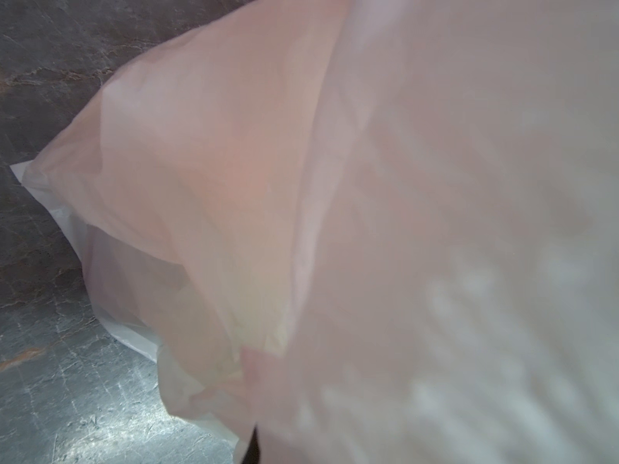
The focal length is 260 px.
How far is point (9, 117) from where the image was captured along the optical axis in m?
0.159

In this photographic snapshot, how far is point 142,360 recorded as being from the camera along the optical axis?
7.30 inches

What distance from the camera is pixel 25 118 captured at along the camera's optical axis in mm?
163

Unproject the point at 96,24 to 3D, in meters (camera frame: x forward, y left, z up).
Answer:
(0.190, 0.169, 0.154)

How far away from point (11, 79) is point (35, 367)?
0.607 feet

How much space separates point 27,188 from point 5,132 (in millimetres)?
39

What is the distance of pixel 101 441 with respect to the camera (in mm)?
169

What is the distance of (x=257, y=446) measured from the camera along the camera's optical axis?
0.240 feet

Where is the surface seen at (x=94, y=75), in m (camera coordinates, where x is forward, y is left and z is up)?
(0.186, 0.167, 0.114)

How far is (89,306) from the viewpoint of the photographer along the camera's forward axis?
6.79 inches

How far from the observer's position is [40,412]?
0.507 ft

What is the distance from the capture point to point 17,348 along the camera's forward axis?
0.152 meters

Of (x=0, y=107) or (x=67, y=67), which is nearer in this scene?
(x=0, y=107)

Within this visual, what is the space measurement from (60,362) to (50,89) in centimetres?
18.1

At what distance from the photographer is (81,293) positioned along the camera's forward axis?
0.171 m

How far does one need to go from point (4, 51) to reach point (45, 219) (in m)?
0.113

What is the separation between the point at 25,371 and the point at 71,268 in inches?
2.55

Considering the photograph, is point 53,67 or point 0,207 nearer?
point 0,207

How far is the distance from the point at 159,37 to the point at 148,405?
28.1cm

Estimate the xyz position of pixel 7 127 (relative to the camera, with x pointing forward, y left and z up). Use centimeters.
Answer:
(15.8, 20.6, 6.7)
